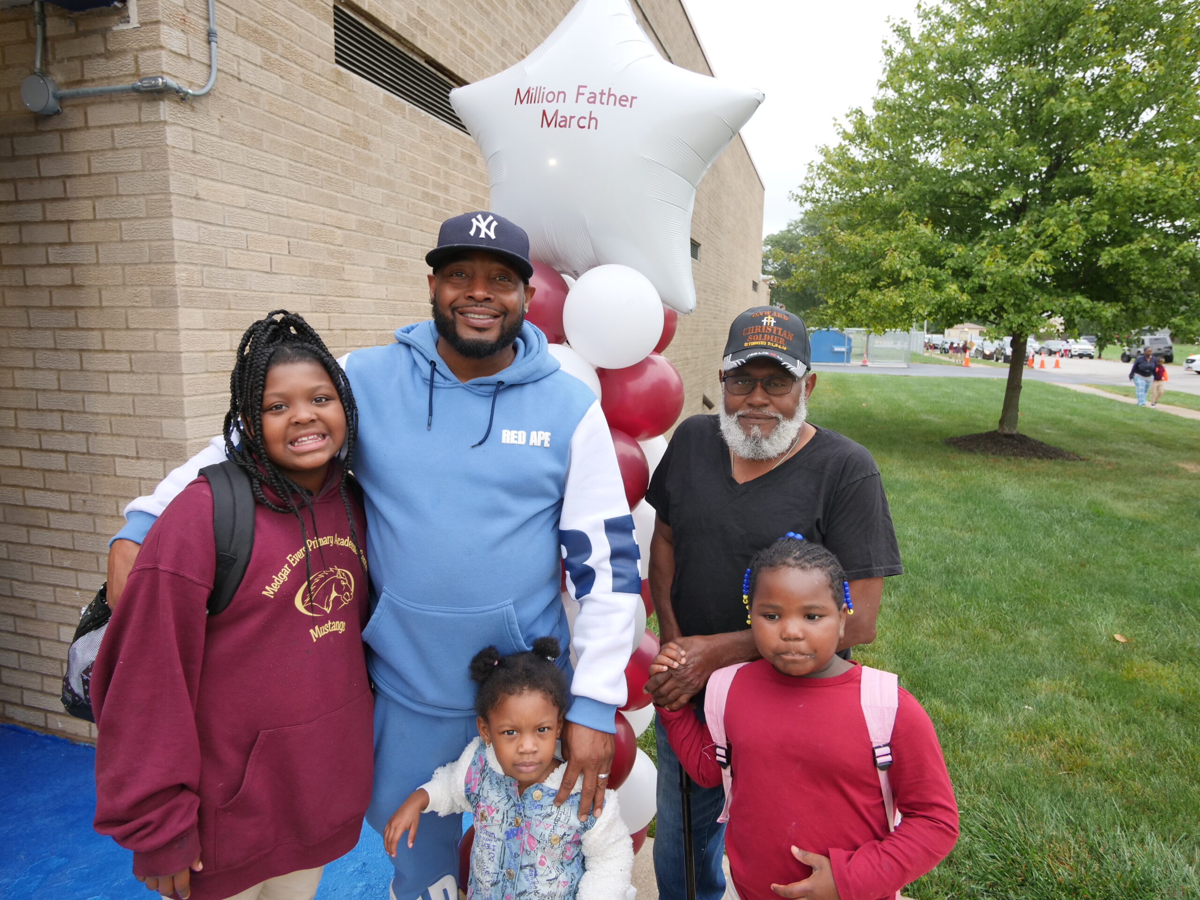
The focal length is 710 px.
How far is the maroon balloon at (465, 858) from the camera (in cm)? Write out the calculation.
Endpoints: (470, 826), (462, 888)
Physical span ~ 20.3 cm
Span in pixels = sqrt((470 - 462)**2 + (888 - 826)**2) = 63 px
Depth = focal length * physical span / span in pixels = 710 * 20.3 / 63 = 228.8 cm
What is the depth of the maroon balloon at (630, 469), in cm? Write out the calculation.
Endpoints: (611, 427), (631, 511)
Physical span ~ 31.1 cm
Span in pixels = sqrt((631 - 611)**2 + (511 - 427)**2) = 86 px
Depth = focal length * physical span / span in pixels = 710 * 31.1 / 86 = 256.8 cm
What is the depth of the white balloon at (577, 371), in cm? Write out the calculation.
Endpoints: (548, 344), (601, 387)
Physical span ~ 24.0 cm
Span in pixels = sqrt((601 - 548)**2 + (387 - 344)**2) = 68 px
Depth = focal length * physical span / span in pixels = 710 * 24.0 / 68 = 250.6 cm
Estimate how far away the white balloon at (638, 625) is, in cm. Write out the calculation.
Endpoints: (639, 595), (634, 650)
Physical span ~ 20.6 cm
Span in pixels = sqrt((639 - 634)**2 + (650 - 595)**2) = 55 px
Depth = focal length * physical span / span in pixels = 710 * 20.6 / 55 = 265.9 cm
